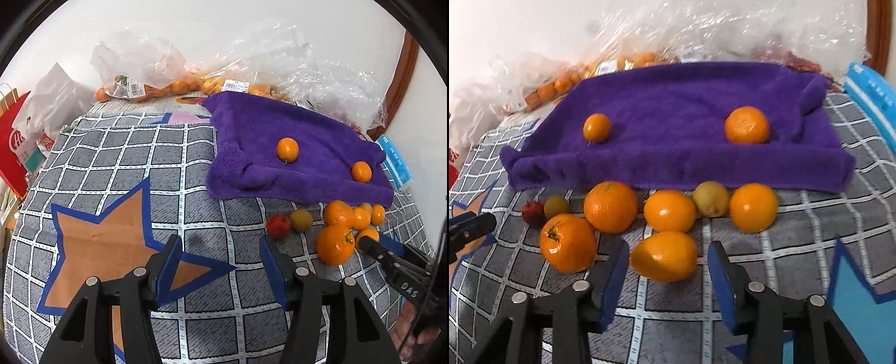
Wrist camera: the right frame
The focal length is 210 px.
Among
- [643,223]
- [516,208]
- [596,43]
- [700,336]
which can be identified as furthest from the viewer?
[596,43]

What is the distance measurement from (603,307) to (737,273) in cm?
5.6

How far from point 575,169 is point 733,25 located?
303mm

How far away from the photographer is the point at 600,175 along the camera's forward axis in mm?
173

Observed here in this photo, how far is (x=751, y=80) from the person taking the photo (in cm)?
27.6

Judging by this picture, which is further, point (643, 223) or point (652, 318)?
point (643, 223)

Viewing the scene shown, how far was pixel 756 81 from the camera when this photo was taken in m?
0.273

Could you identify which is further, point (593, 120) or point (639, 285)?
point (593, 120)

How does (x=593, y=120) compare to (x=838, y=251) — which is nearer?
(x=838, y=251)

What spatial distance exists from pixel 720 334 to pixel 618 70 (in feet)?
1.308

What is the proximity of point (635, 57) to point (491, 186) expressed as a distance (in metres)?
0.325

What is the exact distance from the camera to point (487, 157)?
289 mm

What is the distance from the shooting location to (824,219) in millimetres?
132

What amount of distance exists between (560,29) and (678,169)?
0.489m

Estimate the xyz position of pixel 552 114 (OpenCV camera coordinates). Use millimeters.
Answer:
(-163, -95, 249)

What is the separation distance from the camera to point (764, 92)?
0.827 feet

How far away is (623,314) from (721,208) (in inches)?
3.83

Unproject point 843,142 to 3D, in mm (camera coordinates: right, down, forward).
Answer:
(201, -48, 188)

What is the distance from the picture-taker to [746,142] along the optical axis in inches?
6.92

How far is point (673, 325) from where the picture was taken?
10.7cm

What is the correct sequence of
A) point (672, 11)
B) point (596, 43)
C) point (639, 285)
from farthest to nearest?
point (596, 43) → point (672, 11) → point (639, 285)

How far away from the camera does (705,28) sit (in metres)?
0.275

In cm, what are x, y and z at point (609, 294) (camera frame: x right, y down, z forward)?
(-2.5, 4.4, 7.3)
